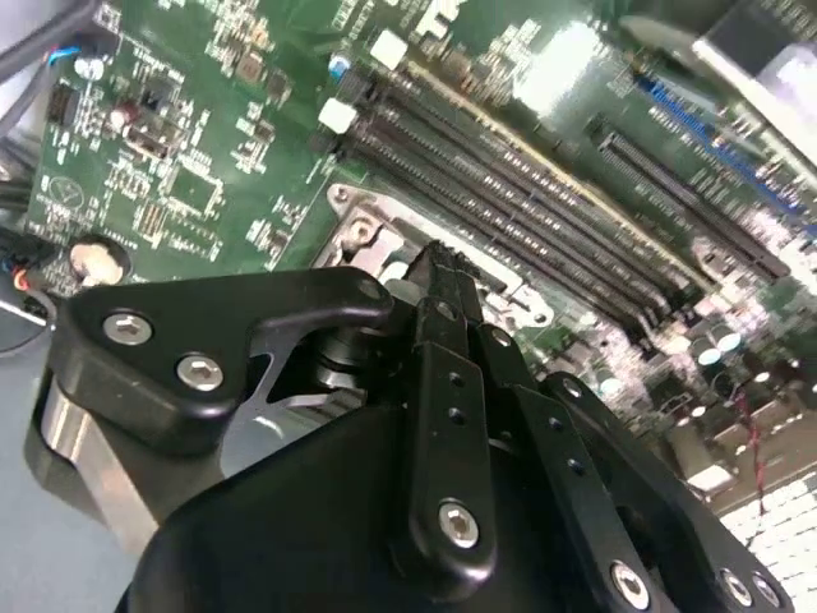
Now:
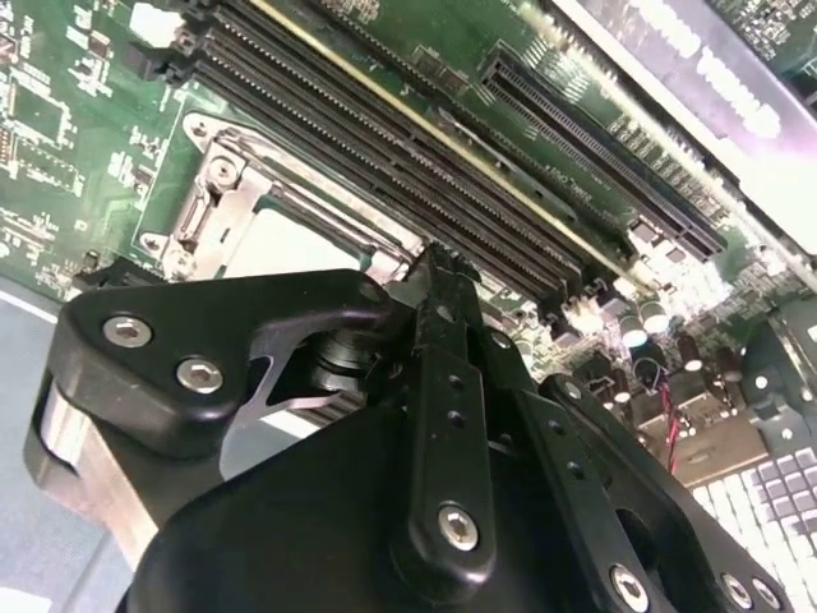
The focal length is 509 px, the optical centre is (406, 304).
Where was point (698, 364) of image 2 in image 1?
[766, 376]
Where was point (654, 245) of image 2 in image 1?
[724, 275]
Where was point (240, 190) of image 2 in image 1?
[374, 248]
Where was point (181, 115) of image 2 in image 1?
[325, 186]
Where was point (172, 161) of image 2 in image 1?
[309, 225]
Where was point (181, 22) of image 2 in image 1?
[355, 112]
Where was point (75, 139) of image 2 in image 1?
[222, 211]
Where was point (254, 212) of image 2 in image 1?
[383, 267]
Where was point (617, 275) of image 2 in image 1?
[695, 302]
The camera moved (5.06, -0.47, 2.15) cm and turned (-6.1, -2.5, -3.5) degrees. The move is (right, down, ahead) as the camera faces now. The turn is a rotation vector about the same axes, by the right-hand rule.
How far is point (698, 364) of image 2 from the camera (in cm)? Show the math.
Same point in image 1: (766, 376)
Lens distortion: small
Without the rotation = (766, 376) rotated by (6.1, 2.5, 3.5) degrees = (792, 346)
Shift in x = 792 - 698 = 94 px
Pixels from centre = 792 - 406 = 386 px
Depth = (focal length * move right - pixels from centre * move ahead) / shift = (509 * 5.06 - 386 * 2.15) / 94 = (2575.54 - 829.9) / 94 = 1745.64 / 94 = 18.6 cm
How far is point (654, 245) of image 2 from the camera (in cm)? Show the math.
Same point in image 1: (724, 275)
Lens distortion: small
Without the rotation = (724, 275) rotated by (6.1, 2.5, 3.5) degrees = (762, 240)
Shift in x = 762 - 654 = 108 px
Pixels from centre = 762 - 406 = 356 px
Depth = (focal length * move right - pixels from centre * move ahead) / shift = (509 * 5.06 - 356 * 2.15) / 108 = (2575.54 - 765.4) / 108 = 1810.14 / 108 = 16.8 cm
